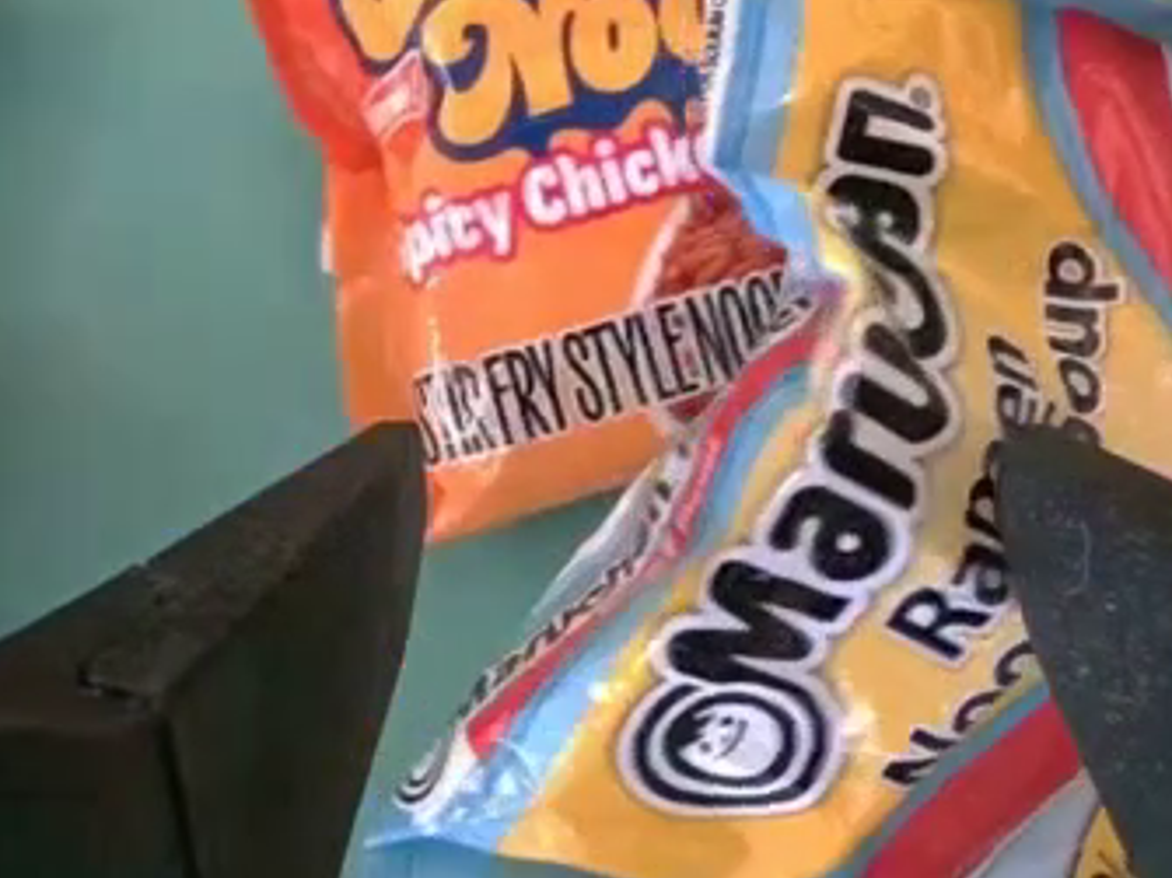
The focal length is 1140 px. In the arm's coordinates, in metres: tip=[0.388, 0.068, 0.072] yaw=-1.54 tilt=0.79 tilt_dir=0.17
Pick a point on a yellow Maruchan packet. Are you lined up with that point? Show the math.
Yellow Maruchan packet: pixel (953, 439)
Going straight down, the gripper lands at: (721, 494)
Gap right in the image ~ 0.024 m
Gap up in the image ~ 0.004 m
Image right, in the arm's axes = (cos(yaw), sin(yaw)) = (cos(-1.54), sin(-1.54)) = (0.031, -1.000)
Image up, in the arm's axes = (-sin(yaw), cos(yaw)) = (1.000, 0.031)
Move = gap right * image right + gap up * image up = 0.024 * (0.031, -1.000) + 0.004 * (1.000, 0.031) = (0.005, -0.024) m
New position = tip + move = (0.388, 0.068) + (0.005, -0.024) = (0.393, 0.044) m
Length of the move = sqrt(0.005**2 + (-0.024)**2) = 0.025 m
Lined up (within 0.02 m)? 0.025 >= 0.02, so no
